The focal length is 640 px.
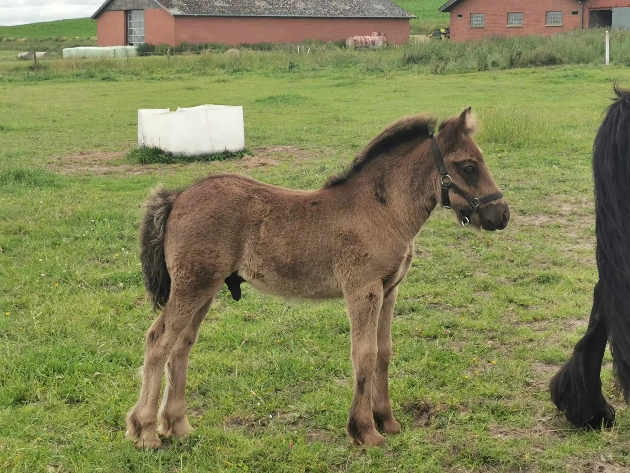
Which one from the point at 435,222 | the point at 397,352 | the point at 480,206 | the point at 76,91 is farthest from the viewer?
the point at 76,91

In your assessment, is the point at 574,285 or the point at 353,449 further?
the point at 574,285

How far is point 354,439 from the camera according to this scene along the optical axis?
3.57 meters

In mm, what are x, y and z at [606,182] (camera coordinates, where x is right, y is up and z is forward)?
(1413, 259, 3109)

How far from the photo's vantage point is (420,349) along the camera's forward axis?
4734 mm

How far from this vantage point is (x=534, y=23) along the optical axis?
41.3 meters

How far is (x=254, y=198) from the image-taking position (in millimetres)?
3664

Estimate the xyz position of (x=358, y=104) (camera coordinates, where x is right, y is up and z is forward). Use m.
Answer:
(1.22, 3.68, 17.89)

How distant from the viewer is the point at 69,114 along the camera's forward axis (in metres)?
17.6

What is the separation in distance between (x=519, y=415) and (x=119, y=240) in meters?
4.76

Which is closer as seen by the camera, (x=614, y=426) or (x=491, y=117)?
(x=614, y=426)

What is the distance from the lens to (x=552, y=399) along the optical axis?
153 inches

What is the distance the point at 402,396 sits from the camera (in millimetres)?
4098

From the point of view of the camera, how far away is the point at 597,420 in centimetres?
378

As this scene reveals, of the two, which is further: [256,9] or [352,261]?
[256,9]

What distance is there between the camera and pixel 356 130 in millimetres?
13711

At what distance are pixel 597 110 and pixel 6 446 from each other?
14.7 m

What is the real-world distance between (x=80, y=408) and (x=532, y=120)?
420 inches

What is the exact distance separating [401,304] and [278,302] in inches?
41.7

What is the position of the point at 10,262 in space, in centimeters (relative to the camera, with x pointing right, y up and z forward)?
(-300, -25, 634)

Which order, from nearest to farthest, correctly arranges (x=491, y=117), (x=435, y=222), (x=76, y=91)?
(x=435, y=222)
(x=491, y=117)
(x=76, y=91)

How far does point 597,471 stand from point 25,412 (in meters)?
3.25

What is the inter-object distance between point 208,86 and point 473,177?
20976 mm
